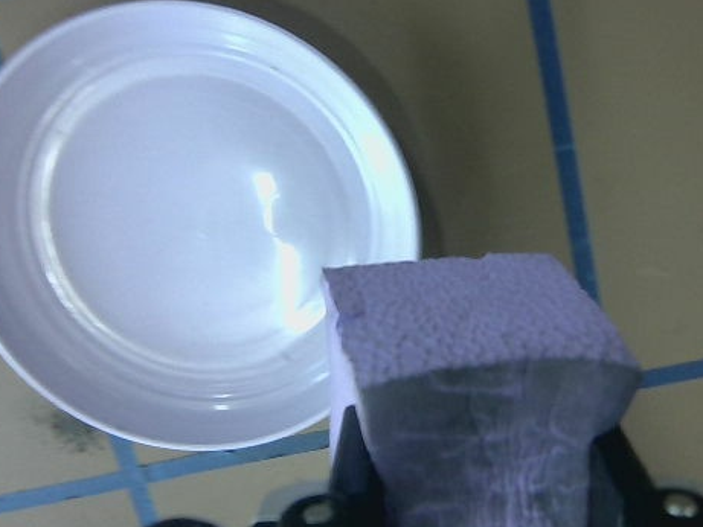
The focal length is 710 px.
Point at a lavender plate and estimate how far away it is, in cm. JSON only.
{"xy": [159, 220], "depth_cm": 32.2}
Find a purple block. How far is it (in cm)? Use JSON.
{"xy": [470, 373], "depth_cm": 13.8}
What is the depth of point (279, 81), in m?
0.306
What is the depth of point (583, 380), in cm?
14.0
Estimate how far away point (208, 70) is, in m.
0.307
